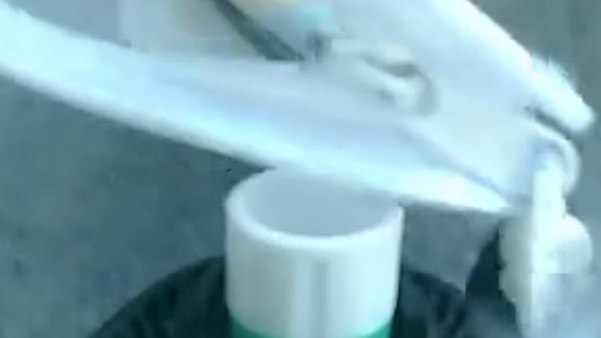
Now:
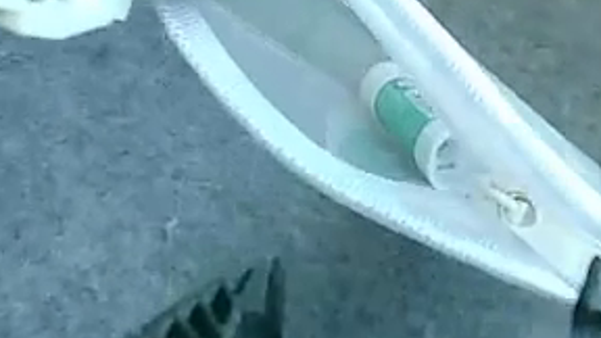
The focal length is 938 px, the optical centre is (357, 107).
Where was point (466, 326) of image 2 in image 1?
hidden
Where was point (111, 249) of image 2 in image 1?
out of view
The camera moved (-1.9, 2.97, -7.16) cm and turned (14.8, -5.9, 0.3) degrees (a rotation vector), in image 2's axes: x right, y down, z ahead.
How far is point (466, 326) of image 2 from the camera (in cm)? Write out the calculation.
In image 1: hidden, so can't triangulate
Depth by eye ≈ 33.8 cm
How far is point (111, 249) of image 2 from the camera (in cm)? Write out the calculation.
In image 1: out of view, so can't triangulate
Depth by eye ≈ 36.2 cm
